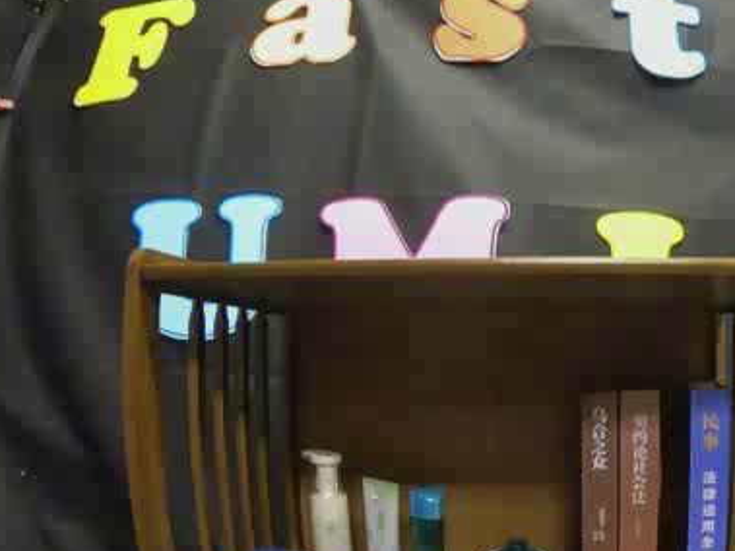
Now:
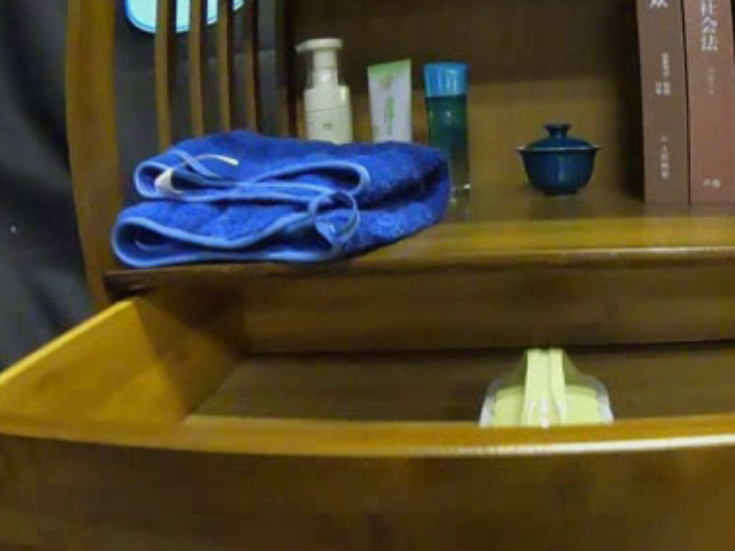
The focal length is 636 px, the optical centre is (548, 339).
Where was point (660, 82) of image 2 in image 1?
[597, 531]
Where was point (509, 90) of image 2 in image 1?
[480, 491]
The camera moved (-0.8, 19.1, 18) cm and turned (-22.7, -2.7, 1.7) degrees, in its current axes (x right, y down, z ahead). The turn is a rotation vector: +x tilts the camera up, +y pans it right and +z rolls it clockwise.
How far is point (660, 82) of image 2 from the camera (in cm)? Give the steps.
Match in image 1: (597, 531)
Lens distortion: too large to triangulate
Estimated depth ≈ 45.3 cm
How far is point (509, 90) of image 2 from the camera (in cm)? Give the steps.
Match in image 1: (480, 491)
Lens distortion: too large to triangulate
Estimated depth ≈ 60.0 cm
